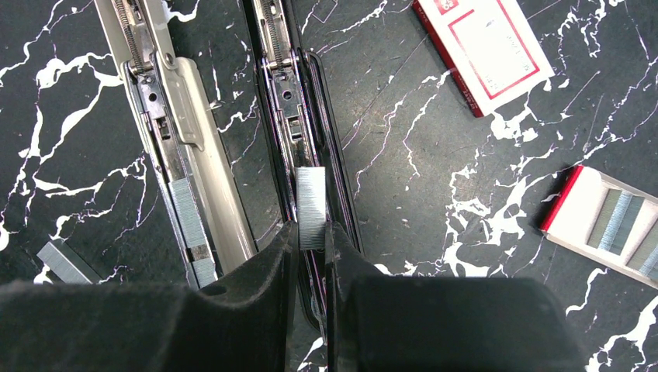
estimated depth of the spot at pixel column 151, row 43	6.2 in
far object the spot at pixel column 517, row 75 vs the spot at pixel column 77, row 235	The spot at pixel column 77, row 235
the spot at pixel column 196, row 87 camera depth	7.0 in
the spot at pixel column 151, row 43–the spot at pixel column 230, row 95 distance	1.7 in
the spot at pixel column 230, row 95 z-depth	7.2 in
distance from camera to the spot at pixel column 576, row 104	6.8 in
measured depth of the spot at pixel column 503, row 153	7.0 in
